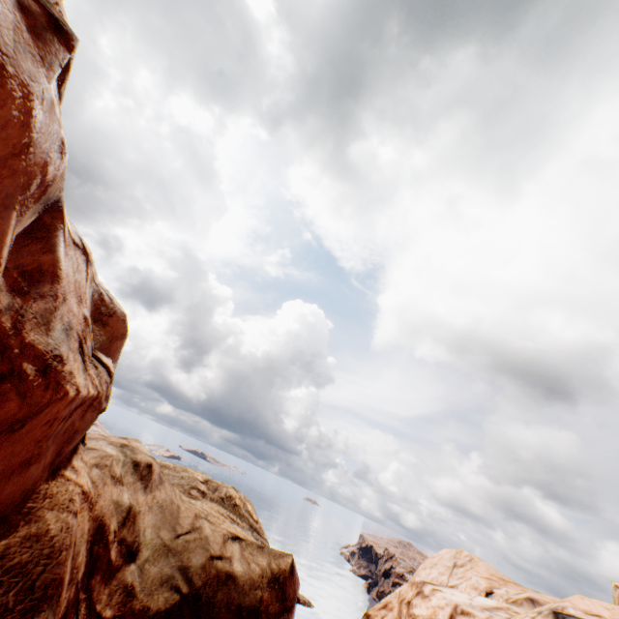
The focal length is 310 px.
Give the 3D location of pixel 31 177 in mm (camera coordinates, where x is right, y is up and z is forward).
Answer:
(-3015, 1431, 3355)

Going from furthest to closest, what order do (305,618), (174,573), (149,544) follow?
1. (305,618)
2. (149,544)
3. (174,573)

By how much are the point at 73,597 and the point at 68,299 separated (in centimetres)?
465

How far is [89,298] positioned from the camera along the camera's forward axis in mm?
7164

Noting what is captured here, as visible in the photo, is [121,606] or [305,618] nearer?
[121,606]

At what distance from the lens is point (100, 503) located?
6.09m

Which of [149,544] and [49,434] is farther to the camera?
[149,544]

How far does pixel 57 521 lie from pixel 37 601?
3.26 ft

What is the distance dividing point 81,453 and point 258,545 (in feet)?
17.5

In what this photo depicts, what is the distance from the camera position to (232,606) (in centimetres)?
671

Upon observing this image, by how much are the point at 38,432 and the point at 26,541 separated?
133 cm

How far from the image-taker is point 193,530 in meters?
8.18

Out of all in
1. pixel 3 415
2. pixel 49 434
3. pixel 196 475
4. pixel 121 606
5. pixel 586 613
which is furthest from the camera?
pixel 586 613

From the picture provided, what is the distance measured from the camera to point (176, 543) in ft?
24.8

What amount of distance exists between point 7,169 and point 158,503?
8.71 meters

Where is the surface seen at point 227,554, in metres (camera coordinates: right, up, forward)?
(-2.06, -6.18, 7.80)

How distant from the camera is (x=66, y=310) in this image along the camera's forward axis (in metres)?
5.17

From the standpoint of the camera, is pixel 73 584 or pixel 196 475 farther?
pixel 196 475

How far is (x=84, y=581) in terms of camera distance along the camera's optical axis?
5227 millimetres

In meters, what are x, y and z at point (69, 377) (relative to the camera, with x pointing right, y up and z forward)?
(-3.69, -1.05, 4.75)

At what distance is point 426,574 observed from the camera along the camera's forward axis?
57844 mm

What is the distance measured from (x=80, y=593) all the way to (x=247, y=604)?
3564 millimetres

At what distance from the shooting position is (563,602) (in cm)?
1777
